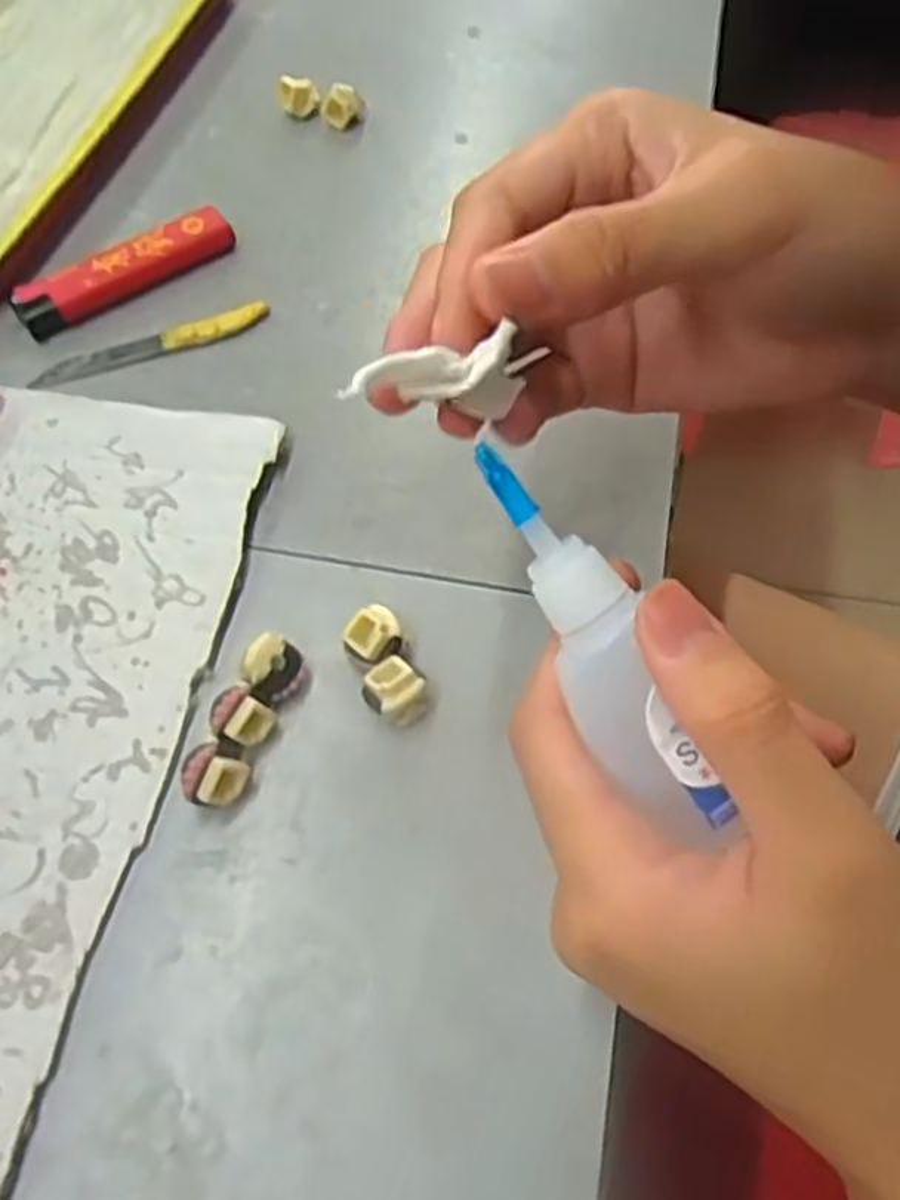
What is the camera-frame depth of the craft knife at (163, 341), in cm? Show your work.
Edges: (28, 385), (270, 312)
True span parallel to the image plane: about 8.5 cm
Span in pixels = sqrt((270 - 28)^2 + (385 - 312)^2) = 253 px
Focal length: about 950 px
Distance from the camera = focal length * true span / span in pixels = 950 * 8.5 / 253 = 31.9 cm
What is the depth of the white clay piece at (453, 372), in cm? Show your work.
Edges: (338, 396), (548, 348)
True span parallel to the image plane: about 4.1 cm
Span in pixels = sqrt((548 - 338)^2 + (396 - 348)^2) = 215 px
Distance from the camera = focal length * true span / span in pixels = 950 * 4.1 / 215 = 18.1 cm
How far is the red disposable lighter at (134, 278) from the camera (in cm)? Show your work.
Edges: (18, 320), (227, 221)
True span parallel to the image plane: about 8.0 cm
Span in pixels = sqrt((227 - 18)^2 + (320 - 221)^2) = 231 px
Distance from the camera = focal length * true span / span in pixels = 950 * 8.0 / 231 = 32.9 cm
